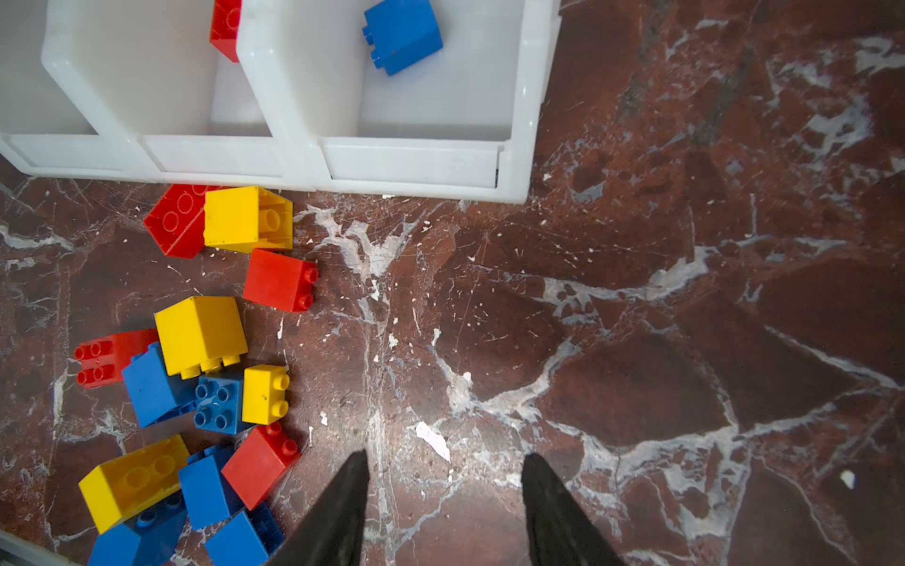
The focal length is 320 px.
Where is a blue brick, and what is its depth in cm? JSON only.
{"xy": [212, 500], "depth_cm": 20.6}
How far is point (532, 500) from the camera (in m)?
0.085
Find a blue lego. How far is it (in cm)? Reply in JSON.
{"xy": [400, 30], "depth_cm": 18.9}
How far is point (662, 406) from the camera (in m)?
0.169
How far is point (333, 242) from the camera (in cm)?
21.4
